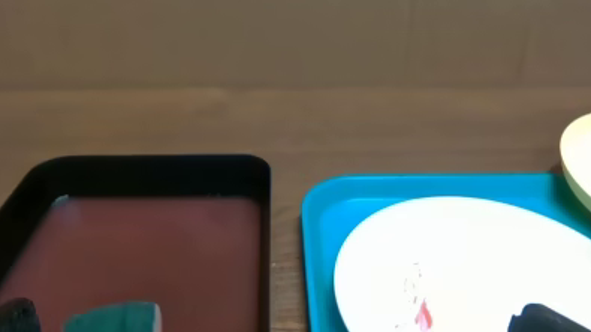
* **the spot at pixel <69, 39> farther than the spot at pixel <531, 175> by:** 152 mm
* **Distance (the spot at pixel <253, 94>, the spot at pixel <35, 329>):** 496 mm
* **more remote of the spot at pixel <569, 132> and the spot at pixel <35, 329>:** the spot at pixel <569, 132>
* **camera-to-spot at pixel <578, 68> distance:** 616 mm
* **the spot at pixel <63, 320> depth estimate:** 291 mm
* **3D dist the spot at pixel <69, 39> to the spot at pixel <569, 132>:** 535 mm
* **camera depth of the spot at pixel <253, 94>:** 575 mm
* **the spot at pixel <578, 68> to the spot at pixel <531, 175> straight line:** 290 mm
